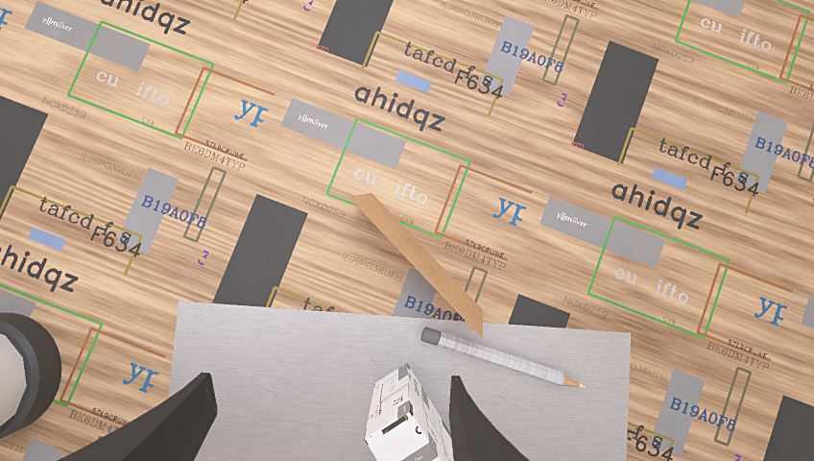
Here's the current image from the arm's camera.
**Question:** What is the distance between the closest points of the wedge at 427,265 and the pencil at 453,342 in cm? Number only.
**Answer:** 1

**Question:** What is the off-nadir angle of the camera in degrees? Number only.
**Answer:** 4

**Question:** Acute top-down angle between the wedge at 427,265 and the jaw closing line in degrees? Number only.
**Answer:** 46

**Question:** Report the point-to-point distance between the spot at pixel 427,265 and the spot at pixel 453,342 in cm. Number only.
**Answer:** 6

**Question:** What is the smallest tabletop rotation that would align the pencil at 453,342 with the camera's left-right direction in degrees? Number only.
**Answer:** 18

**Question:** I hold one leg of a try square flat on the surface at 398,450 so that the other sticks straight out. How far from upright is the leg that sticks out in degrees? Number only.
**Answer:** 0

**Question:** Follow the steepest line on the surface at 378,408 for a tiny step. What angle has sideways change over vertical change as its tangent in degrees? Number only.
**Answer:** 0

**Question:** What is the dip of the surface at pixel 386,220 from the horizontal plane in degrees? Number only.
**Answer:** 73

